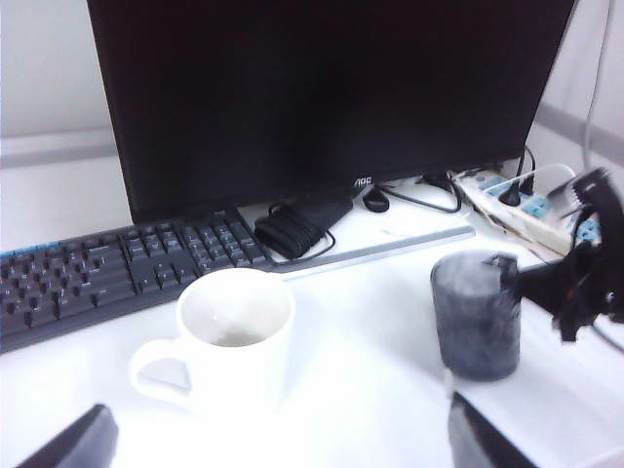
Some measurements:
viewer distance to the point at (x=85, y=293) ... 45 centimetres
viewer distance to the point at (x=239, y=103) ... 42 centimetres
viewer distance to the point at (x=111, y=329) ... 45 centimetres
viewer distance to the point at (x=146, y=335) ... 44 centimetres
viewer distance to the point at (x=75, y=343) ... 43 centimetres
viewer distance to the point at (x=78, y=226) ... 57 centimetres
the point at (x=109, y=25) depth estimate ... 34 centimetres
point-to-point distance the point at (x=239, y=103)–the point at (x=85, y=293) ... 25 centimetres
